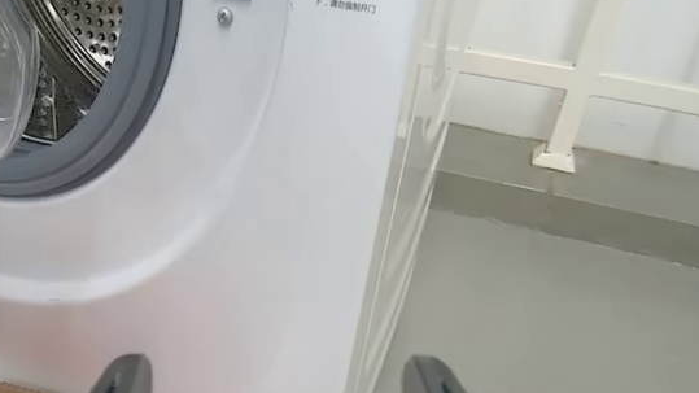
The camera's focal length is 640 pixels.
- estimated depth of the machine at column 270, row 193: 34.7 centimeters
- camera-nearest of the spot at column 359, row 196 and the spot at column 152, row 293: The spot at column 359, row 196
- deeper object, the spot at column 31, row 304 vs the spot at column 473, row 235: The spot at column 473, row 235
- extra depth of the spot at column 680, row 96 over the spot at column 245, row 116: 72.6 centimeters
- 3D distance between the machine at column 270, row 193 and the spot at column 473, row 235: 76.2 centimeters
